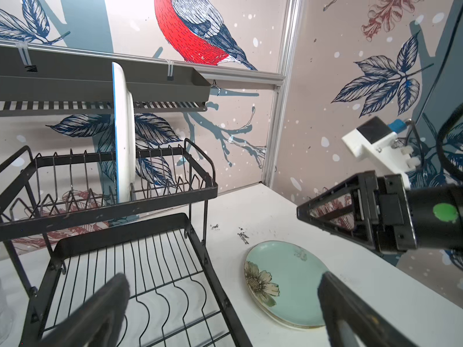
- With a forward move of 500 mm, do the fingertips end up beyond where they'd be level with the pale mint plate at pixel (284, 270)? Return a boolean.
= True
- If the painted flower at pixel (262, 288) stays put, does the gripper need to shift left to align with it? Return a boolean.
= False
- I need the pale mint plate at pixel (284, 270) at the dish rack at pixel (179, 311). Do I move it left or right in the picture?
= left
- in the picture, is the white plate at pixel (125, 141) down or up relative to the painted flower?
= up
